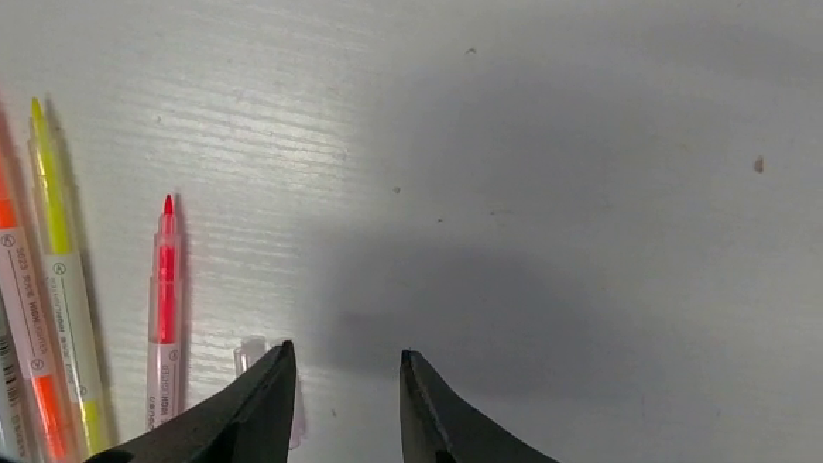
Looking through the camera, the red pen @ (163, 403) is about 18.0 centimeters away.
Projected onto the approach axis, the distance from the fingertips to the yellow pen @ (65, 283) comes to 2.9 centimeters.
In the pointing direction, the distance still to close between the jaws and the orange pen @ (11, 254) is 3.4 centimeters.
